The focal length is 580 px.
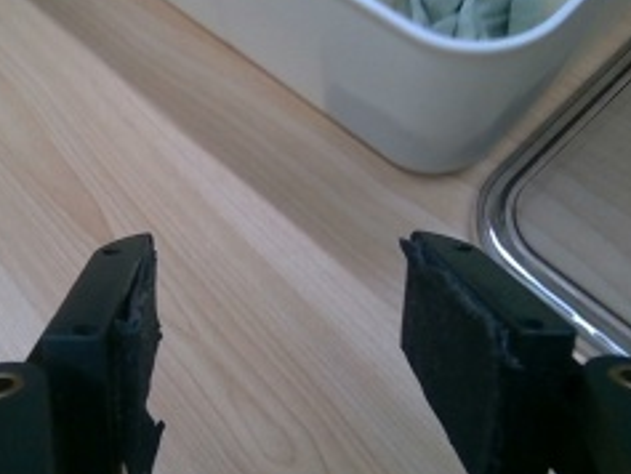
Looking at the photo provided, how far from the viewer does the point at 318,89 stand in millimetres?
223

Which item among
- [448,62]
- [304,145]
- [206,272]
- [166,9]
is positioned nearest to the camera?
[448,62]

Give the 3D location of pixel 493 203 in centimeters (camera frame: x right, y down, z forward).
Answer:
(6.3, -1.2, 22.1)

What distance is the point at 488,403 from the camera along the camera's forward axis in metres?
0.074

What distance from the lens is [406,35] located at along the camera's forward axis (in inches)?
6.26

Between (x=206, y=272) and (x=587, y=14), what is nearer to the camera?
(x=587, y=14)

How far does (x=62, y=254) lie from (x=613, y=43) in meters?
0.235

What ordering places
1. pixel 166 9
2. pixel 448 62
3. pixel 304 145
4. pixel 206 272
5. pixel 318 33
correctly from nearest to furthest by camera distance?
pixel 448 62
pixel 318 33
pixel 206 272
pixel 304 145
pixel 166 9

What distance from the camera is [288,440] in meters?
0.188

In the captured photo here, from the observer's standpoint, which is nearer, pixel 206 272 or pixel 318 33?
pixel 318 33

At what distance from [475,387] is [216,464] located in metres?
0.132

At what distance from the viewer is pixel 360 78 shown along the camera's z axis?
193 mm

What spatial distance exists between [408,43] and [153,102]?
12.8cm

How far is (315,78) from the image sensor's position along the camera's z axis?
0.714 ft

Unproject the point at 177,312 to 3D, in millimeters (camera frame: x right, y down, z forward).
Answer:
(-51, 28, 207)

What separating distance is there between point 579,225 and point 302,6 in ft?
0.402

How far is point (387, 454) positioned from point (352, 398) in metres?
0.020

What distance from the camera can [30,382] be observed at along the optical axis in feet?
0.206

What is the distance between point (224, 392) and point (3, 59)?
0.634 ft

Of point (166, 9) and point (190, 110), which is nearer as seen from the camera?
point (190, 110)

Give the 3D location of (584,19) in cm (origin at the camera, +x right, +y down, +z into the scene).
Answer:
(7.6, -6.2, 17.7)

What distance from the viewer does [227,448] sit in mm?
187

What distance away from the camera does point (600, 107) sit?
0.237 meters
